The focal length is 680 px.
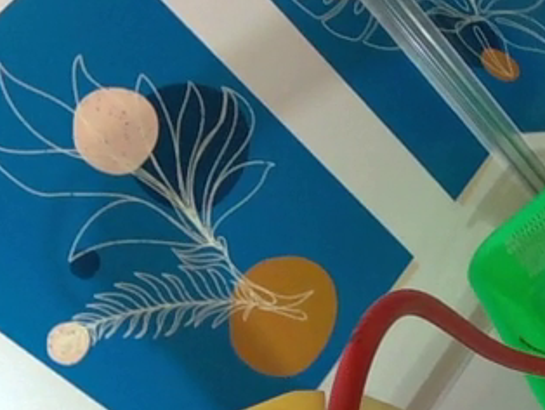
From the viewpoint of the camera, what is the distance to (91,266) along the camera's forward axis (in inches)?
32.55

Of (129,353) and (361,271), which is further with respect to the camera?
(361,271)

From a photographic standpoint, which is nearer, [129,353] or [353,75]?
[129,353]

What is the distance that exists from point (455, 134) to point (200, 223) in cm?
41.3

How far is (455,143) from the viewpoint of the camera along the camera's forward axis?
101.5cm

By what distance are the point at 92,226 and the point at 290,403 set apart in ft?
2.520

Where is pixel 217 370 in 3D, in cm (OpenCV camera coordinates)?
(-6.9, 21.3, 89.5)

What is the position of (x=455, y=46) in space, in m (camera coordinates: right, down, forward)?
(0.262, -0.227, 0.953)

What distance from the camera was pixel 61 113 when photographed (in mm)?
802

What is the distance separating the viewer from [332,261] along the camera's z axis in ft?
3.110

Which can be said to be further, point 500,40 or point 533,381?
point 500,40

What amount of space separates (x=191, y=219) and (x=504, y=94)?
0.483 m

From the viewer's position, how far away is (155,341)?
0.862m

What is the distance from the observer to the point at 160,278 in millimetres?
860

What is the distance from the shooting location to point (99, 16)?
0.811 m

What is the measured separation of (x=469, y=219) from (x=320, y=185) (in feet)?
0.861

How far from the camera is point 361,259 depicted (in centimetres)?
96.6
